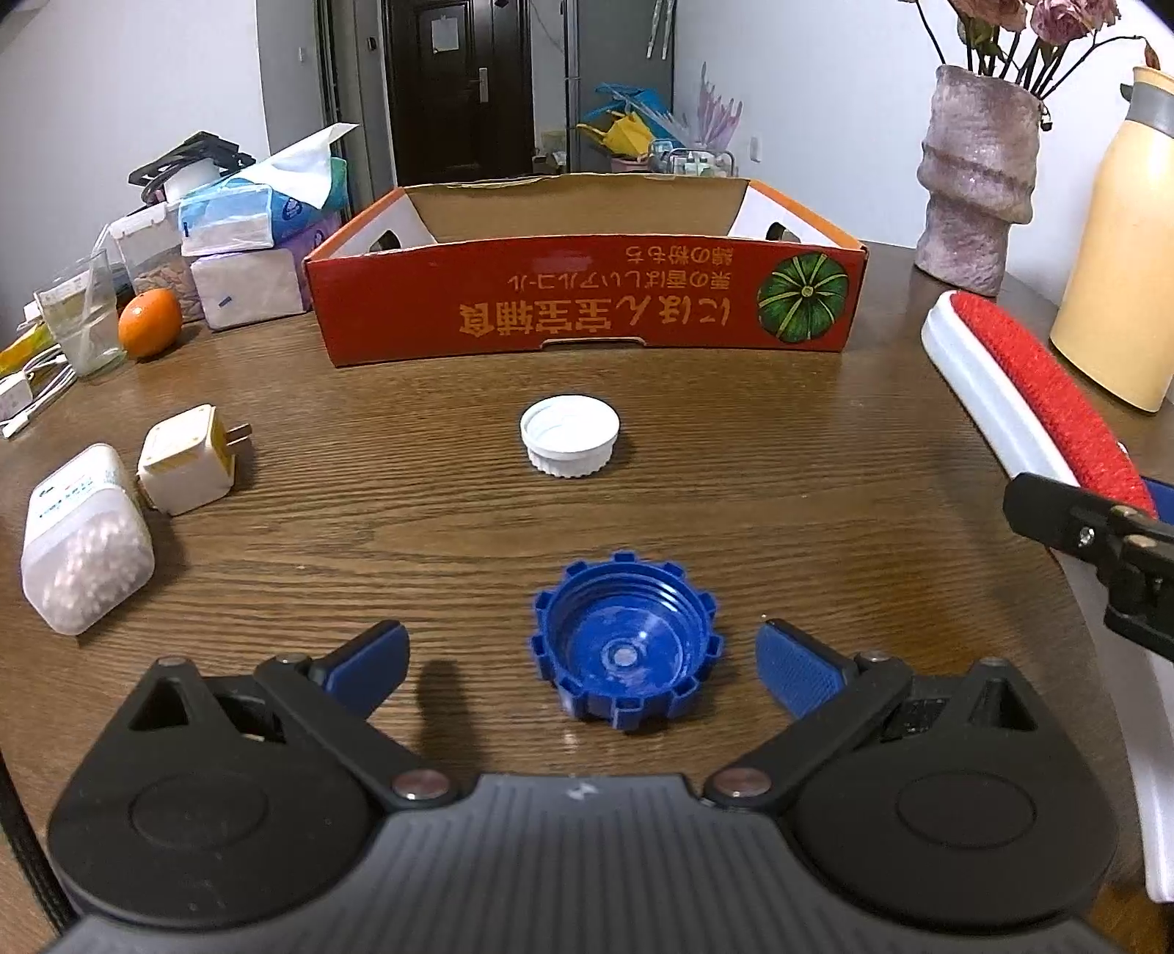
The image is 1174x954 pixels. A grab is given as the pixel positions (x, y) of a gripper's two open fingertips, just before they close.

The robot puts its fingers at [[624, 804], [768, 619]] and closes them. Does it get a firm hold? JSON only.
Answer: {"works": false, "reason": "slips"}

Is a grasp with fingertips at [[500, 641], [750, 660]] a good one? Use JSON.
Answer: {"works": true}

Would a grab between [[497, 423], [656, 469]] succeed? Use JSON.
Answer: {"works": true}

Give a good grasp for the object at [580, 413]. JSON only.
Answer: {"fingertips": [[498, 449], [641, 443]]}

